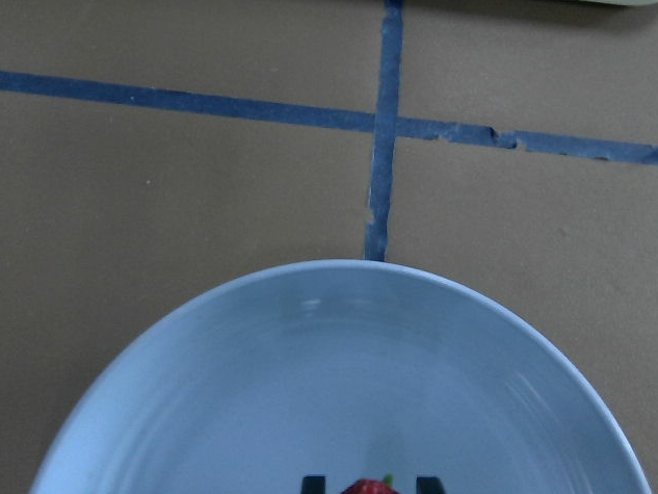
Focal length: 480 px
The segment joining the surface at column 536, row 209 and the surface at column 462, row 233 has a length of 35 millimetres.
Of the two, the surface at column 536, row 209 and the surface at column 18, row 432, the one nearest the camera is the surface at column 18, row 432.
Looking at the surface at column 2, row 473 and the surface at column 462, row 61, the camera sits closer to the surface at column 2, row 473.
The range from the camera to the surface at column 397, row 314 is 180 millimetres.
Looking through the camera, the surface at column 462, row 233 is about 201 millimetres away.
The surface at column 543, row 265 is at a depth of 199 millimetres.
